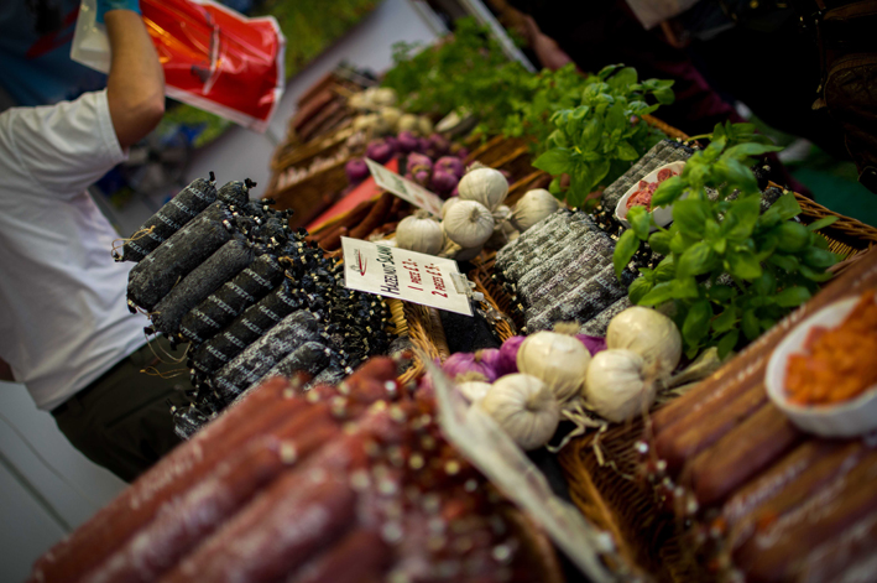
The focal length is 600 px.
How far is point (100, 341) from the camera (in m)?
0.853
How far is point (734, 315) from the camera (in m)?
0.495
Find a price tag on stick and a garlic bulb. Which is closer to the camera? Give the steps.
Price tag on stick: pixel (405, 275), depth: about 64.1 cm
Garlic bulb: pixel (523, 409), depth: about 47.1 cm
Compare the depths: 47.1 < 64.1
Answer: garlic bulb
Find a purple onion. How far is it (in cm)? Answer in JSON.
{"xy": [468, 367], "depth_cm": 55.7}
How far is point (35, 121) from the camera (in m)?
0.793
